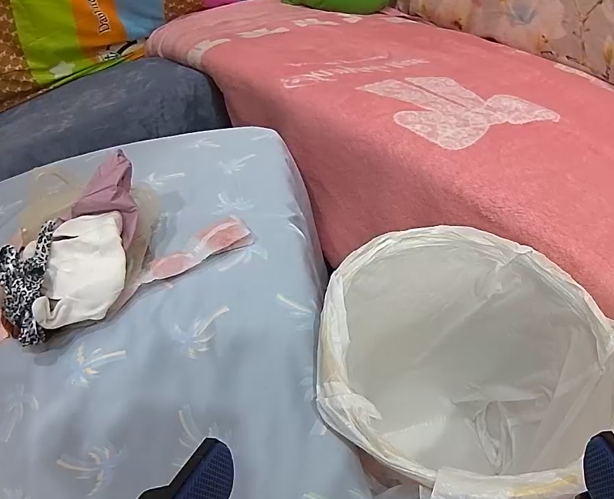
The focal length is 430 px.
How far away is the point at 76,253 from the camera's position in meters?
0.334

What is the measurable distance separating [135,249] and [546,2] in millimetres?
1002

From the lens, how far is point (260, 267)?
14.92 inches

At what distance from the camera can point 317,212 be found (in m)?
0.633

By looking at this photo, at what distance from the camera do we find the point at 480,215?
1.329 ft

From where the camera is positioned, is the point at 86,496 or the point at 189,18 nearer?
the point at 86,496

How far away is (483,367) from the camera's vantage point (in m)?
0.437

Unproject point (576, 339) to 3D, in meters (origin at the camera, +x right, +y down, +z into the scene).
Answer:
(0.235, 0.074, 0.322)

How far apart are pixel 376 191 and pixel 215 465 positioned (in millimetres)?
447

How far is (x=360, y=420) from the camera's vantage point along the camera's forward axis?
9.50 inches

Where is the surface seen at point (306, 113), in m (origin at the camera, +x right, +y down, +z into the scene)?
(-0.008, -0.190, 0.591)

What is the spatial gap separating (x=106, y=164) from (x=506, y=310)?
1.343ft

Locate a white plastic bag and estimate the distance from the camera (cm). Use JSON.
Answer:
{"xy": [479, 357], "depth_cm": 43.5}

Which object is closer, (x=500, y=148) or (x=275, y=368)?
(x=275, y=368)

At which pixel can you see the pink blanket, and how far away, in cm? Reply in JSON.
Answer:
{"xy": [549, 169], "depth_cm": 44.0}

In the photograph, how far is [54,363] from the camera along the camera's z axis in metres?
0.308

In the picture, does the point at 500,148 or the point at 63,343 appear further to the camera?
the point at 500,148

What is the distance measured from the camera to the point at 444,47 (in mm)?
848

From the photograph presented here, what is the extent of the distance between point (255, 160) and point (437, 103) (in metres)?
0.262
